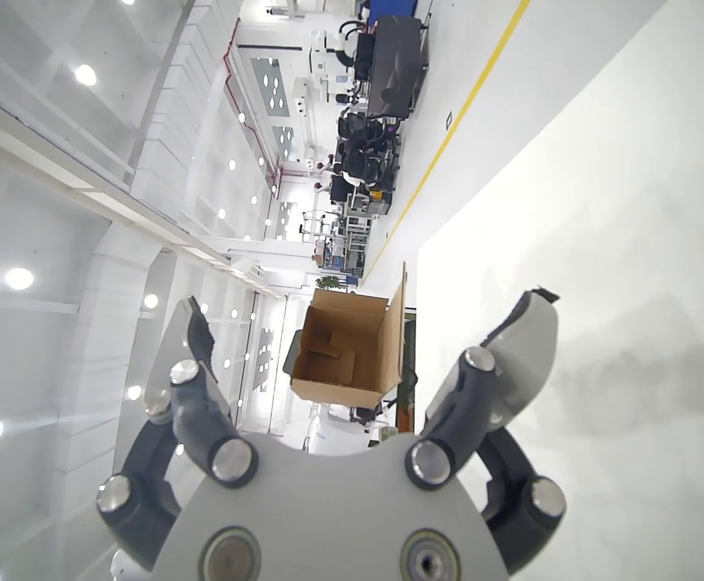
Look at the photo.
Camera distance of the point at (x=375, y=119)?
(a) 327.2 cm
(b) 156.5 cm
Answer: (a)
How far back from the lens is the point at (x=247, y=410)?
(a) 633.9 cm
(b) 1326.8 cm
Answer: (a)
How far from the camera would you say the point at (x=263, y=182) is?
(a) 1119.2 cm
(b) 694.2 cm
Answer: (b)
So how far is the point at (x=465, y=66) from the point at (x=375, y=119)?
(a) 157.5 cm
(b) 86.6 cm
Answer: (a)
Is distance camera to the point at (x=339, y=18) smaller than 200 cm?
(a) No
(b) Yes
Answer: (a)
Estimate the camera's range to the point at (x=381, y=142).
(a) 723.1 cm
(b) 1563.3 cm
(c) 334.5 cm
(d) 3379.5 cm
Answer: (c)
